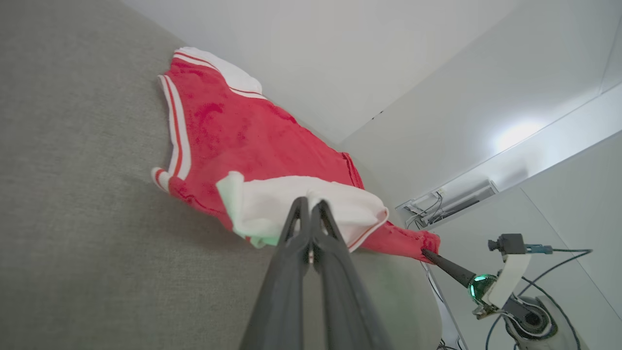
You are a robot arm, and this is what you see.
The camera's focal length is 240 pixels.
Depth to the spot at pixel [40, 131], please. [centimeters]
15.4 cm from the camera.

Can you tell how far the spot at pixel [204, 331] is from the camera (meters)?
I'd say 0.172 m.

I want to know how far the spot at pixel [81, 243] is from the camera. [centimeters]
Roughly 14.2 cm from the viewpoint.

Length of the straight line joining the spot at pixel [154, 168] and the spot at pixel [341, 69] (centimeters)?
58.9 cm

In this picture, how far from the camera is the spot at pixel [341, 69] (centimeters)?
Around 67.0 cm.

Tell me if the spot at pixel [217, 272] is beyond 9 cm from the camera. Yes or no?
yes

